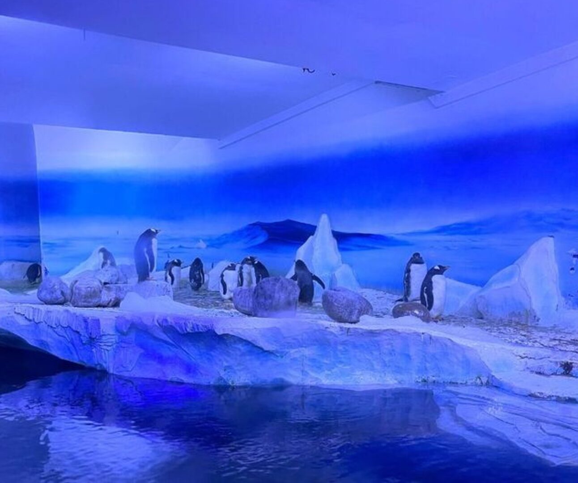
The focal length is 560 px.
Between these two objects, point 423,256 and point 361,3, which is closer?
point 361,3

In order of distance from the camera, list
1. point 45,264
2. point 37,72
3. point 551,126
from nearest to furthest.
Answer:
point 551,126 → point 37,72 → point 45,264

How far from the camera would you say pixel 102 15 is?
139 inches

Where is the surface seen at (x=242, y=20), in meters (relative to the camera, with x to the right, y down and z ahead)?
(-0.30, -1.43, 3.63)

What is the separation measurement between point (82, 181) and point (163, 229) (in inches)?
54.3

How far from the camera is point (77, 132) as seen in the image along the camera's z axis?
800cm

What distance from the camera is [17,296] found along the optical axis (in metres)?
7.41

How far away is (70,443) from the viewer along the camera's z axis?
3486mm

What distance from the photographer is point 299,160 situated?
6535mm

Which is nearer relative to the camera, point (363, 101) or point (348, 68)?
point (348, 68)

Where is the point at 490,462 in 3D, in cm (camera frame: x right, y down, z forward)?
(107, 117, 298)

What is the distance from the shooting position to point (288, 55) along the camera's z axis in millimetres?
4344

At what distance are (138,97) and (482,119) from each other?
3523mm

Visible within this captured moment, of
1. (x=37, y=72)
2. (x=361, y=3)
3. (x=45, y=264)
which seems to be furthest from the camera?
(x=45, y=264)

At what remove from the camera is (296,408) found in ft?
13.6

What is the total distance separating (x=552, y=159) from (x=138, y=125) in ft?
16.2

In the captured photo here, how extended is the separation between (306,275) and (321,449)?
307 cm

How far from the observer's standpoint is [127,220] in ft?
26.6

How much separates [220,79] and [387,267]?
2.50 m

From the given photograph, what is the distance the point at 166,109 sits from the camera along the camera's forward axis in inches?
256

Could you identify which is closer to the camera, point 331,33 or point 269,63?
point 331,33

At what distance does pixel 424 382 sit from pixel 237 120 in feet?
12.8

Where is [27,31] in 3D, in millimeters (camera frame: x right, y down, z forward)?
(-2131, -1710, 4586)
